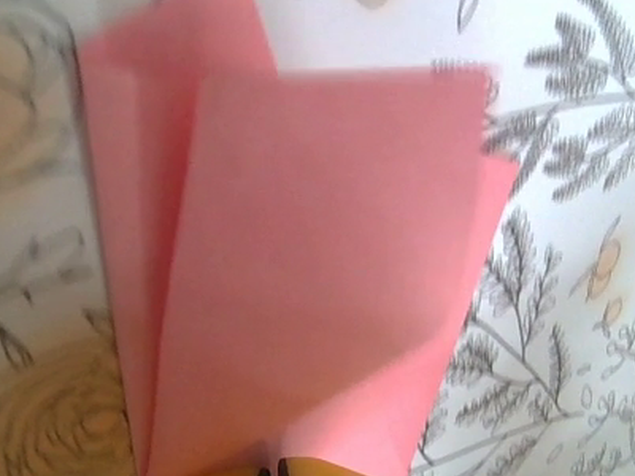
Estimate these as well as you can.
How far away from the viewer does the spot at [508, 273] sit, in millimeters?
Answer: 118 millimeters.
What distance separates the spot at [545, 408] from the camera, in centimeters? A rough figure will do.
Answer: 15 centimeters.
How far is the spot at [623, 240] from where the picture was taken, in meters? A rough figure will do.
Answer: 0.15 meters.
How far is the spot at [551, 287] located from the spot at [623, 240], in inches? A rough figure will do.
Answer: 1 inch.
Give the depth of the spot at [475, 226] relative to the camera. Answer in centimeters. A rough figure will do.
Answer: 11 centimeters.
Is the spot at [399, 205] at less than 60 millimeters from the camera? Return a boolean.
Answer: False
